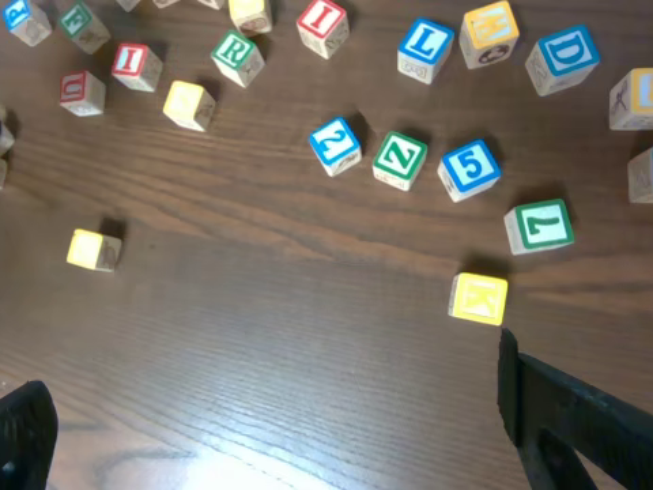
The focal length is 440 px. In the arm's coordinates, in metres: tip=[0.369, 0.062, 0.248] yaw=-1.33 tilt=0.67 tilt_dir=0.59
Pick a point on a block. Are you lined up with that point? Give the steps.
Block: at (649, 101)
Spot straight below the gripper: (351, 350)
Error right in the picture ≈ 0.197 m
Error up in the picture ≈ 0.161 m
Picture right, in the arm's axes = (cos(yaw), sin(yaw)) = (cos(-1.33), sin(-1.33)) = (0.238, -0.971)
Picture up, in the arm's axes = (-sin(yaw), cos(yaw)) = (0.971, 0.238)
Move = error right × picture right + error up × picture up = 0.197 × (0.238, -0.971) + 0.161 × (0.971, 0.238) = (0.203, -0.153) m
Goal = tip + move = (0.369, 0.062) + (0.203, -0.153) = (0.572, -0.091) m
Distance to move = √(0.203² + (-0.153)²) = 0.254 m
Lined up (within 0.02 m)? 0.254 ≥ 0.02, so no
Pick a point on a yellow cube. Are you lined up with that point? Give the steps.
Yellow cube: at (479, 291)
Spot straight below the gripper: (351, 350)
Error right in the picture ≈ 0.087 m
Error up in the picture ≈ 0.040 m
Picture right, in the arm's axes = (cos(yaw), sin(yaw)) = (cos(-1.33), sin(-1.33)) = (0.238, -0.971)
Picture up, in the arm's axes = (-sin(yaw), cos(yaw)) = (0.971, 0.238)
Move = error right × picture right + error up × picture up = 0.087 × (0.238, -0.971) + 0.040 × (0.971, 0.238) = (0.060, -0.075) m
Goal = tip + move = (0.369, 0.062) + (0.060, -0.075) = (0.429, -0.013) m
Distance to move = √(0.060² + (-0.075)²) = 0.096 m
Lined up (within 0.02 m)? 0.096 ≥ 0.02, so no
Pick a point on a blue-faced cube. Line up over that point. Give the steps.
Blue-faced cube: at (425, 46)
Spot straight below the gripper: (351, 350)
Error right in the picture ≈ 0.064 m
Error up in the picture ≈ 0.221 m
Picture right, in the arm's axes = (cos(yaw), sin(yaw)) = (cos(-1.33), sin(-1.33)) = (0.238, -0.971)
Picture up, in the arm's axes = (-sin(yaw), cos(yaw)) = (0.971, 0.238)
Move = error right × picture right + error up × picture up = 0.064 × (0.238, -0.971) + 0.221 × (0.971, 0.238) = (0.230, -0.010) m
Goal = tip + move = (0.369, 0.062) + (0.230, -0.010) = (0.599, 0.052) m
Distance to move = √(0.230² + (-0.010)²) = 0.230 m
Lined up already (within 0.02 m)? 0.230 ≥ 0.02, so no
